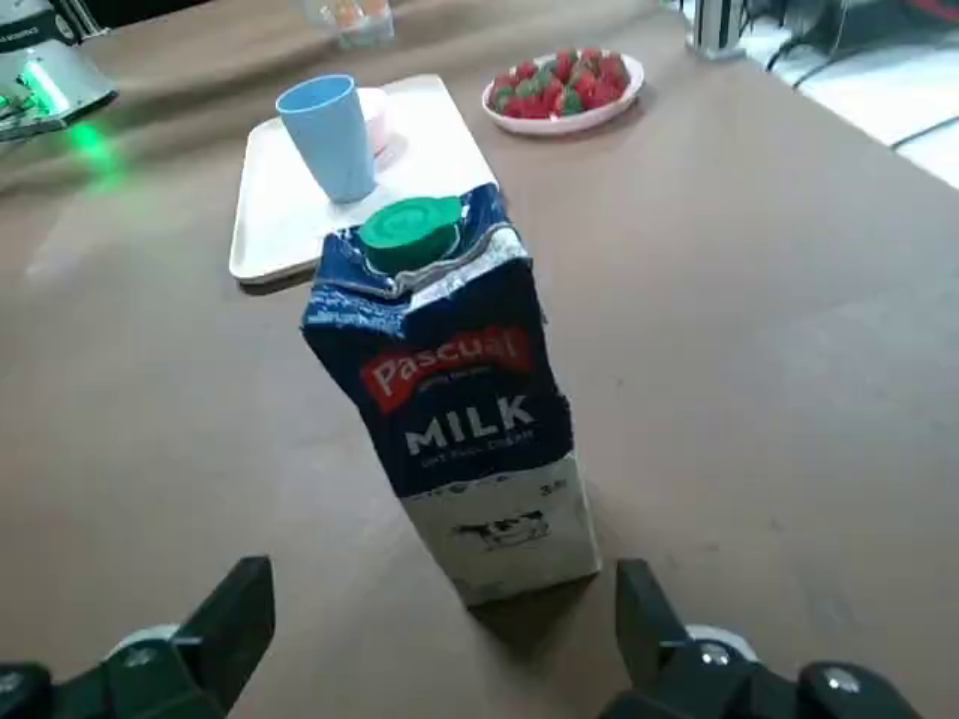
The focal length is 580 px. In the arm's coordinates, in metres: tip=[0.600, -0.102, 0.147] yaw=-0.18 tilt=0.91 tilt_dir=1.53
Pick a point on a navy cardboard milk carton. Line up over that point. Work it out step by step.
Navy cardboard milk carton: at (424, 325)
Going straight down, the gripper lands at: (521, 710)
Error right in the picture ≈ 0.001 m
Error up in the picture ≈ 0.051 m
Picture right, in the arm's axes = (cos(yaw), sin(yaw)) = (cos(-0.18), sin(-0.18)) = (0.984, -0.179)
Picture up, in the arm's axes = (-sin(yaw), cos(yaw)) = (0.179, 0.984)
Move = error right × picture right + error up × picture up = 0.001 × (0.984, -0.179) + 0.051 × (0.179, 0.984) = (0.010, 0.050) m
New position = tip + move = (0.600, -0.102) + (0.010, 0.050) = (0.610, -0.052) m
Length of the move = √(0.010² + 0.050²) = 0.051 m
Lined up before the move (within 0.02 m)? 0.051 ≥ 0.02, so no
